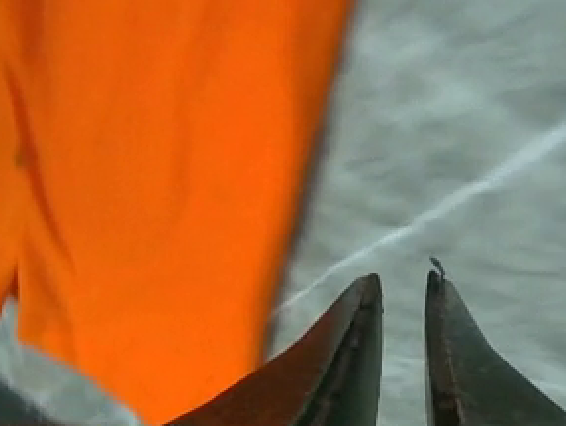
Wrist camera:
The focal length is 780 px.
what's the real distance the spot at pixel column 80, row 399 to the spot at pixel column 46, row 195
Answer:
Around 135 millimetres.
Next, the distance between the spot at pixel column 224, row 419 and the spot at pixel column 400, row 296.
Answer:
Around 157 millimetres.
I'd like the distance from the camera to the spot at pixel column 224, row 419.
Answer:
That's 84 millimetres.
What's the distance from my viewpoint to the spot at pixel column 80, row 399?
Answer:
I'd say 410 millimetres.
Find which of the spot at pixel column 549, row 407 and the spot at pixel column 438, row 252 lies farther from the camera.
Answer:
My answer is the spot at pixel column 438, row 252.
